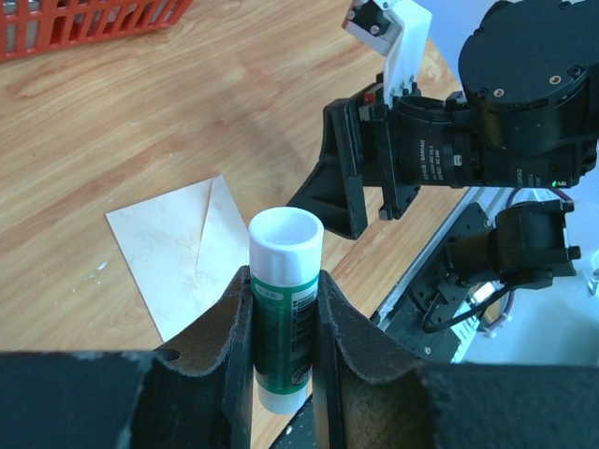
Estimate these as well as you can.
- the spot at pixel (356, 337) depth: 87 millimeters
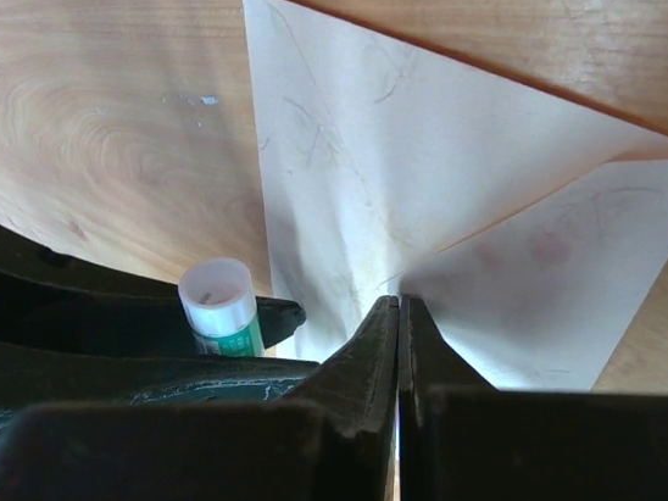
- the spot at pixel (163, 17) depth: 161 millimeters
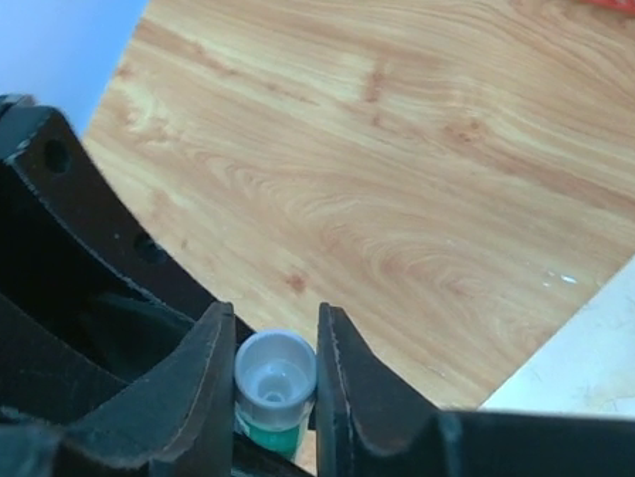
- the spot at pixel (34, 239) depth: 133 millimeters
